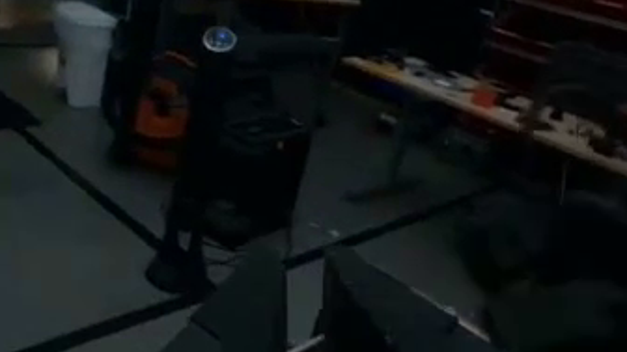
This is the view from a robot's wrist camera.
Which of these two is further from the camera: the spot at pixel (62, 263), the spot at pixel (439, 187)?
The spot at pixel (439, 187).
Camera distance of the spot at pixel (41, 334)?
Around 197 cm.
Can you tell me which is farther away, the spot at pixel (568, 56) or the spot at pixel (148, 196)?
The spot at pixel (568, 56).
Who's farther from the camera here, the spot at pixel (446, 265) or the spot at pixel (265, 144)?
The spot at pixel (446, 265).
